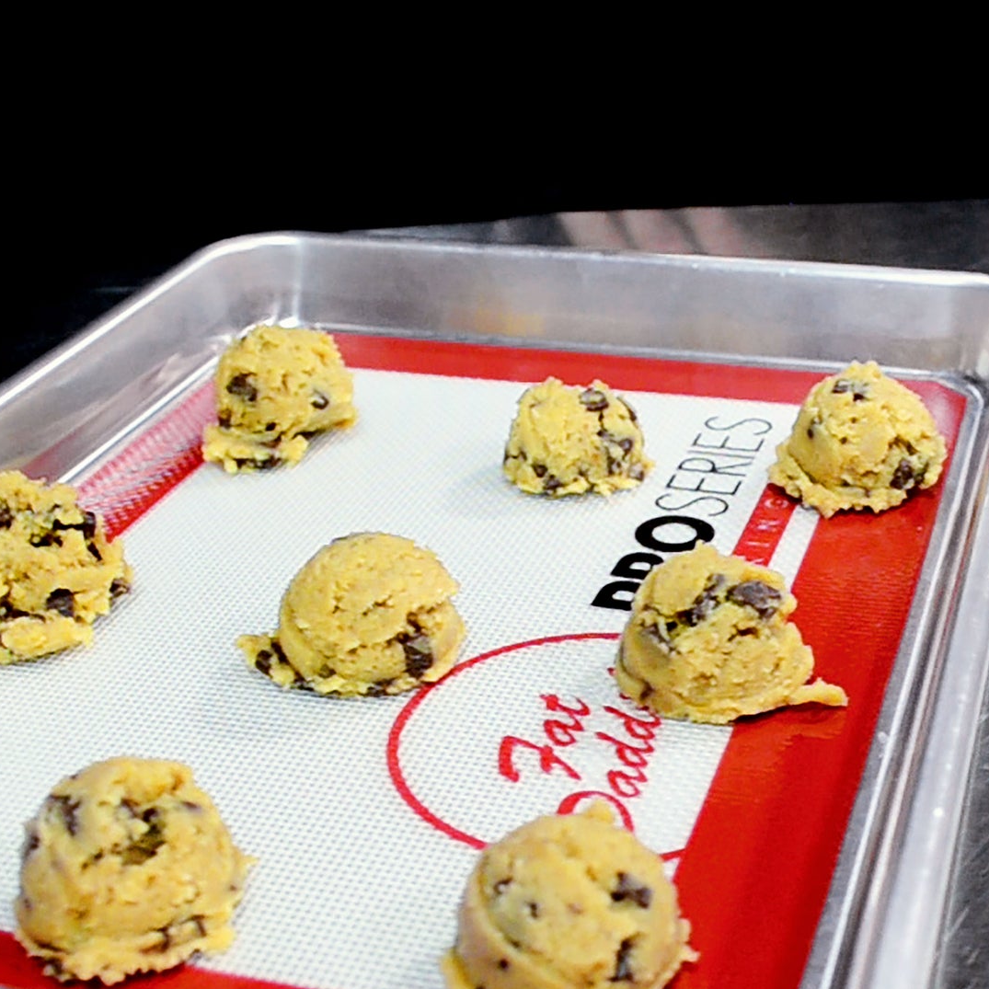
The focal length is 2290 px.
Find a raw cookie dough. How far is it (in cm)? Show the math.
Position in the image: (566, 925)
Opposite edges: (446, 978), (670, 882)
Size in pixels = √((670 − 446)² + (978 − 882)²) = 244 px
Physical size ≈ 4.6 cm
Distance = focal length × physical size ÷ size in pixels = 2290 × 4.6 ÷ 244 = 43.2 cm
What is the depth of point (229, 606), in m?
0.563
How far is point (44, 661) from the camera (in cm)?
54.7
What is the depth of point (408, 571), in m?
0.525
